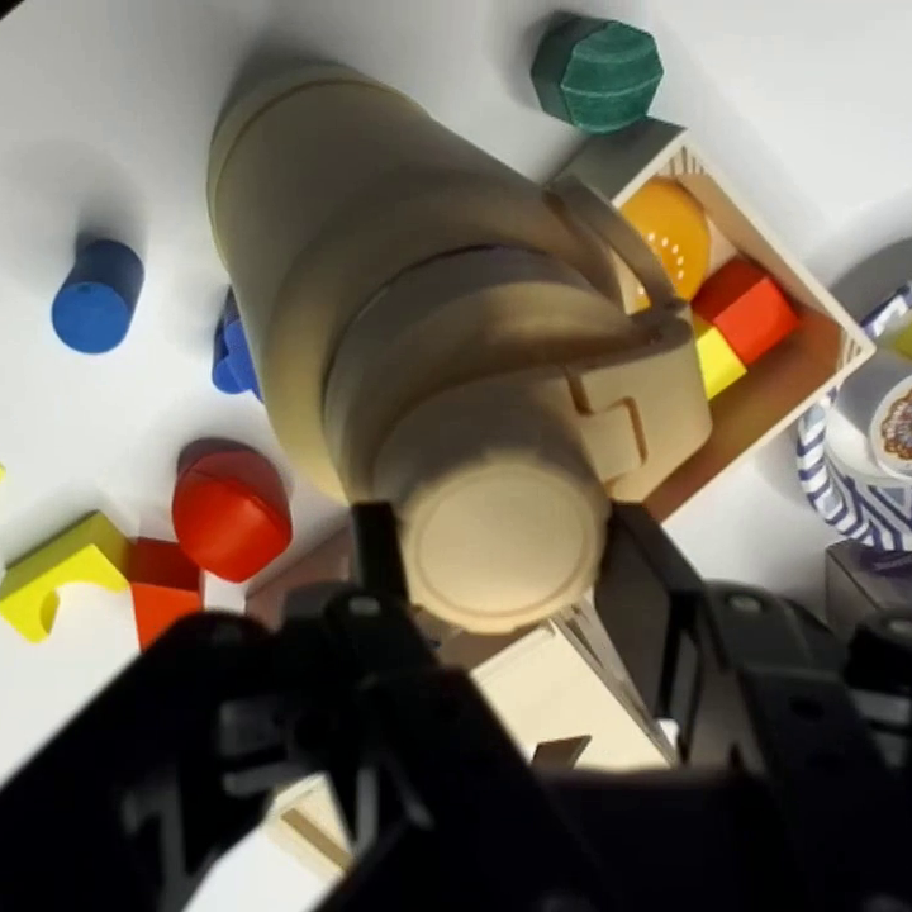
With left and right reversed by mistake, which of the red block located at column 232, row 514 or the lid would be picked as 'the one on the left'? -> the lid
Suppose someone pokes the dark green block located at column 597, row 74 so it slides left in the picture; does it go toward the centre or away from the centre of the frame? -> toward the centre
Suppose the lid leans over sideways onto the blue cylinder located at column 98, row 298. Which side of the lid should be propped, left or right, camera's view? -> left
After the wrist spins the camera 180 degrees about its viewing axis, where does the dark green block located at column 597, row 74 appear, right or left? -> left
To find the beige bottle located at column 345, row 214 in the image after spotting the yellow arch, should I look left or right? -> right
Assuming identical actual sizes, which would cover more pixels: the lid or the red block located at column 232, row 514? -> the lid
